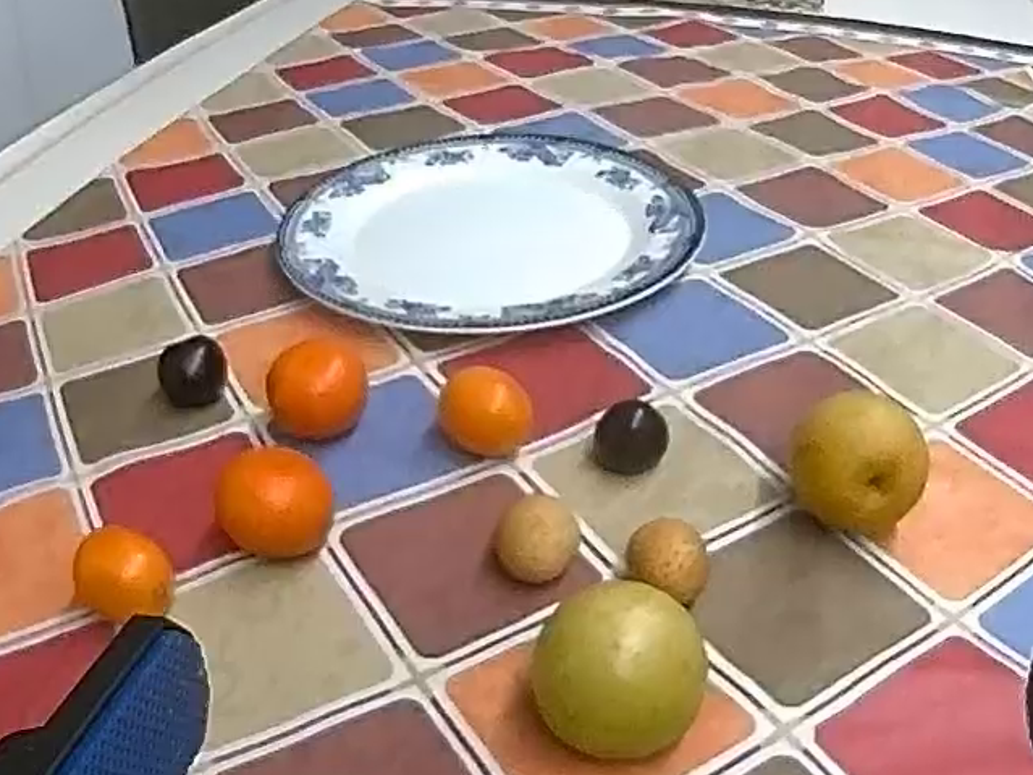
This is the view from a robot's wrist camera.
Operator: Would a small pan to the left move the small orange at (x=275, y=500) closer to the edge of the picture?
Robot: no
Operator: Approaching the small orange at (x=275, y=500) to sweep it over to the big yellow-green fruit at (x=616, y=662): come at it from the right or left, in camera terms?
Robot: left
